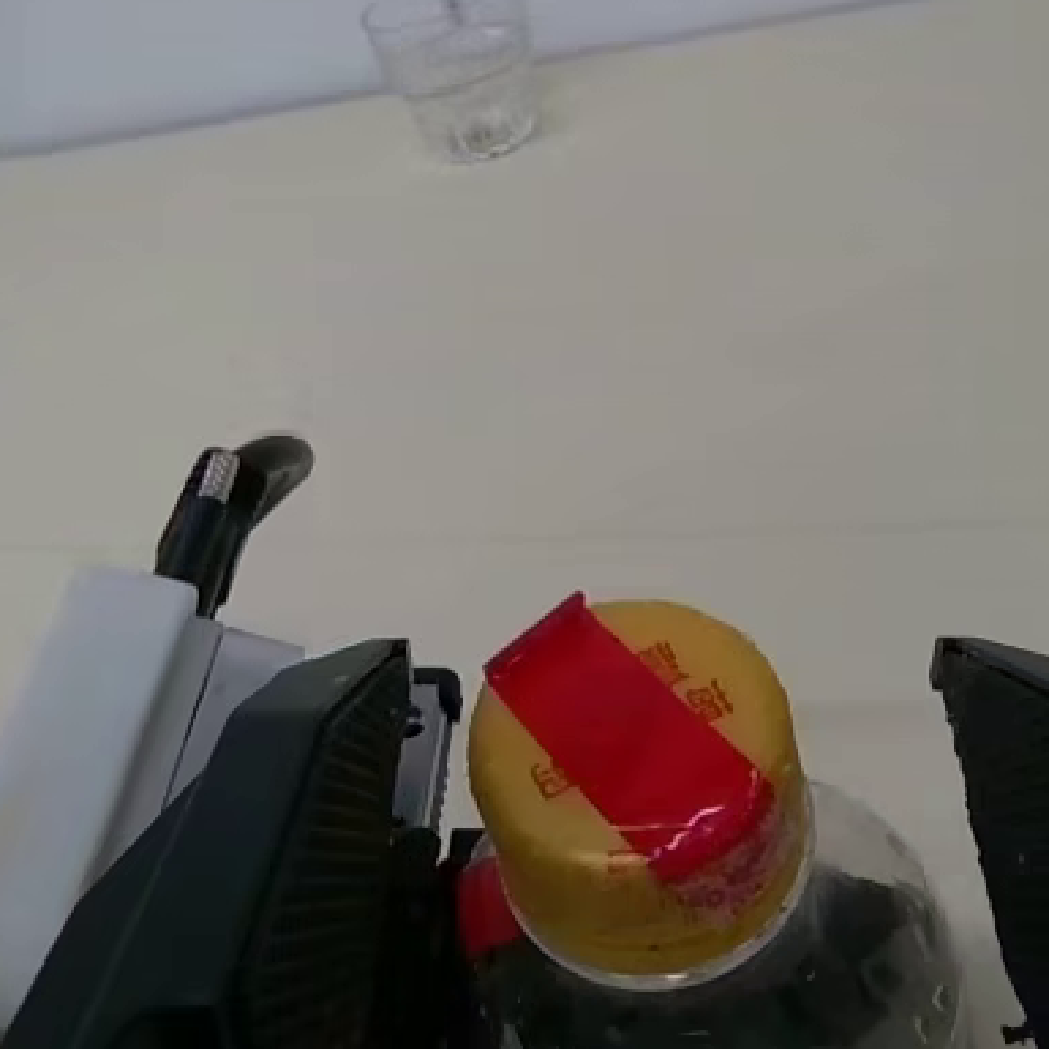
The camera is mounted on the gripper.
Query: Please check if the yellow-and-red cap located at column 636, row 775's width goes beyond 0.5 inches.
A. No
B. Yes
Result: B. Yes
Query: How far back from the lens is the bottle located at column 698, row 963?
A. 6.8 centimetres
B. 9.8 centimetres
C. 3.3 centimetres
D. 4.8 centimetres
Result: B. 9.8 centimetres
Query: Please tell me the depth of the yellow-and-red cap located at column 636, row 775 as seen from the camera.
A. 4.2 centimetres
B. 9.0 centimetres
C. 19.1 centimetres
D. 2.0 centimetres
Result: B. 9.0 centimetres
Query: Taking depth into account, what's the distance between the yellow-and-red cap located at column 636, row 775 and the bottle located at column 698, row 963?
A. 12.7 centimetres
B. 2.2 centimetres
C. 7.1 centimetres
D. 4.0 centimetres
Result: B. 2.2 centimetres
